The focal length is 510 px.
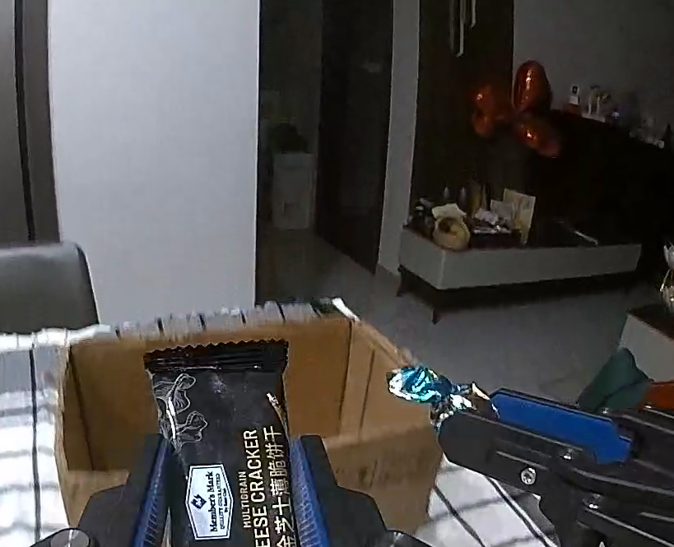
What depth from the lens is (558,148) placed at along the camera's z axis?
2.544 metres

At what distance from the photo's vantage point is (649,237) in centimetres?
337.0

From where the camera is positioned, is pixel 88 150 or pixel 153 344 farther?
pixel 88 150

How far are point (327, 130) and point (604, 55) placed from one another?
2.116m

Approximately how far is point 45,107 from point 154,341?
1.145m

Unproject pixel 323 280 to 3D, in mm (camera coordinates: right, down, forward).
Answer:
(-76, 38, 2933)

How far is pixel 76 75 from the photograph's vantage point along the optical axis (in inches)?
45.49

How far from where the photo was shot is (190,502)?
0.346 feet

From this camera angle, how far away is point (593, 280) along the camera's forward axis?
10.544 feet

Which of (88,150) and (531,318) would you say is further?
(531,318)

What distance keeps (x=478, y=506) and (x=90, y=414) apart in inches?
13.73

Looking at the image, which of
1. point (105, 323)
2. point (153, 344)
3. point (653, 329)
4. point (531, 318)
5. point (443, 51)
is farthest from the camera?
point (531, 318)

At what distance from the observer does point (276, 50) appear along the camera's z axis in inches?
139.51

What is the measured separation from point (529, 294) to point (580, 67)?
1.540 meters

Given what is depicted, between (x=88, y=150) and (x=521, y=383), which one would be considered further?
(x=521, y=383)

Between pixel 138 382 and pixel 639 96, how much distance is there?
160.45 inches

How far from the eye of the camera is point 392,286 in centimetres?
291.3

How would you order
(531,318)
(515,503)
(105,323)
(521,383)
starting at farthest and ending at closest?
(531,318), (521,383), (105,323), (515,503)

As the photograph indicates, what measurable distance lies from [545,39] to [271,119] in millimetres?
2064

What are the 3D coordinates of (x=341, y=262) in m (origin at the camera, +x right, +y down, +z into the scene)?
(0.027, -0.068, 3.241)

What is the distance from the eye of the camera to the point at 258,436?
121mm

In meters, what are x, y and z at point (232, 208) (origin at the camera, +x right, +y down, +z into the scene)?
(-0.310, -0.198, 1.496)

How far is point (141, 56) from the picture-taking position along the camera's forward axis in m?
1.217
